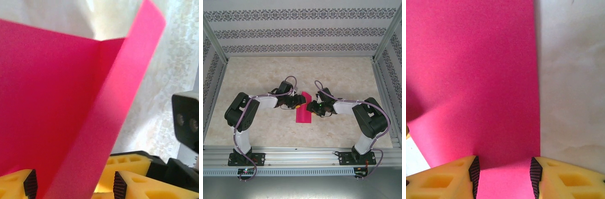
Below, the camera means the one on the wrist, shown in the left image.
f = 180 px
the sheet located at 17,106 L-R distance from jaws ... 31 mm to the left
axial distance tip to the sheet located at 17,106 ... 18 mm
